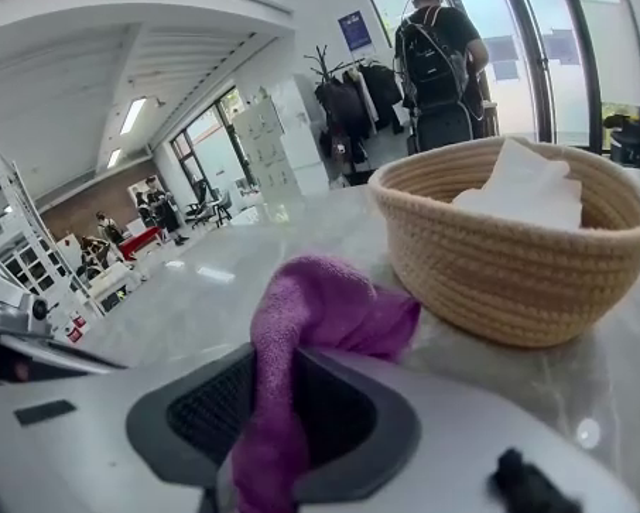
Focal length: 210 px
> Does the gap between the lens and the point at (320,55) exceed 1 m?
Yep.
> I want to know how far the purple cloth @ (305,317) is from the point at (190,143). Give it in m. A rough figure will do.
6.0 m.
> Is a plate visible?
Nope.
